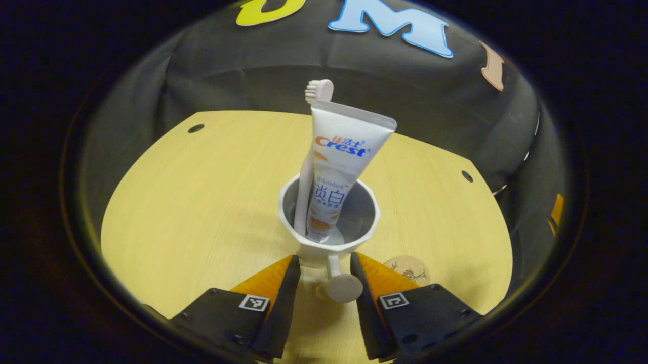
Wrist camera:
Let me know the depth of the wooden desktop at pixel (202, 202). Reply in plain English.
It's roughly 23.1 centimetres from the lens.
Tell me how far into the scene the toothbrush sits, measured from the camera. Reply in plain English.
About 9.4 centimetres from the camera.
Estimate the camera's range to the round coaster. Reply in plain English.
The camera is 19.9 centimetres from the round coaster.
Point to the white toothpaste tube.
(339, 161)
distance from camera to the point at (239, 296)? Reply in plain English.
Its depth is about 6.4 centimetres.
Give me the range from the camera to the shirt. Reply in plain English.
No shirt in view, so I can't say.
